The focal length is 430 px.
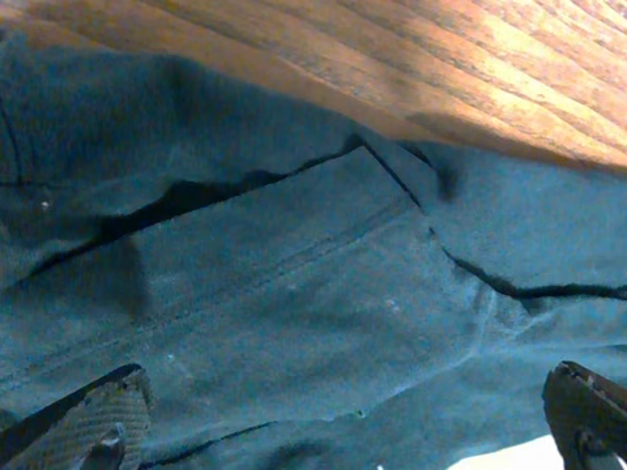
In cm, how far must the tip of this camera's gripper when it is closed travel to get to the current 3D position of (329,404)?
5.6

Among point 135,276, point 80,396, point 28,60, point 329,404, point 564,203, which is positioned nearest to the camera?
point 80,396

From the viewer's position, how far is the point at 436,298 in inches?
5.69

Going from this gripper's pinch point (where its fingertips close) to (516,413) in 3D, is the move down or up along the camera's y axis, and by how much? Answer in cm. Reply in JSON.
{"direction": "down", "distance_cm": 5.6}

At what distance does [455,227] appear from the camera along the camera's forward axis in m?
0.151

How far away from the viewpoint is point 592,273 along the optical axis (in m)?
0.192

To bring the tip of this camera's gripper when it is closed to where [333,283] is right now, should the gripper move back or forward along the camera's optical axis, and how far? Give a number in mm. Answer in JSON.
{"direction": "forward", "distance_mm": 39}

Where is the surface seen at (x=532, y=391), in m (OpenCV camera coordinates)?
(0.109, 0.078, 0.202)

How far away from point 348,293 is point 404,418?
8.0 centimetres

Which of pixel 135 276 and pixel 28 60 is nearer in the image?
pixel 28 60

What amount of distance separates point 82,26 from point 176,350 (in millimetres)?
91

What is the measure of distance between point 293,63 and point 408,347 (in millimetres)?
101

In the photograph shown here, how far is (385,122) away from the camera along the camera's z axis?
0.148m

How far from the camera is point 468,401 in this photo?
19.0cm

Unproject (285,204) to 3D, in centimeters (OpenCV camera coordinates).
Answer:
(-0.8, -0.9, 12.7)

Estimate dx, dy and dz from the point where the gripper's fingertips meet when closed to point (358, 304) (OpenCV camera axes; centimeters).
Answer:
(0.8, -1.1, 4.3)

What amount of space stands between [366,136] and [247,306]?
6.4 cm

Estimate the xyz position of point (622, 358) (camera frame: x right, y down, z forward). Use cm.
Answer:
(16.9, 6.8, 21.6)

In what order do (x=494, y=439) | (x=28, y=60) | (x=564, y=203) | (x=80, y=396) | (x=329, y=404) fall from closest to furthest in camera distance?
(x=80, y=396)
(x=28, y=60)
(x=329, y=404)
(x=564, y=203)
(x=494, y=439)

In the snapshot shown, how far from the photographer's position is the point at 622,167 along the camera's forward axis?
0.189 m

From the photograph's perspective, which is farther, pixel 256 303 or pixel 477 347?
pixel 477 347

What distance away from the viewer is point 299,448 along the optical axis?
169 mm

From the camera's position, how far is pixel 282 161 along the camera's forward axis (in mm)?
128

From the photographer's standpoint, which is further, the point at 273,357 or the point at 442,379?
the point at 442,379

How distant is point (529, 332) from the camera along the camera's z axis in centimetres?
18.1

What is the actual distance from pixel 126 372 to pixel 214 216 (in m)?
0.047

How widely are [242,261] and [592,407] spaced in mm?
92
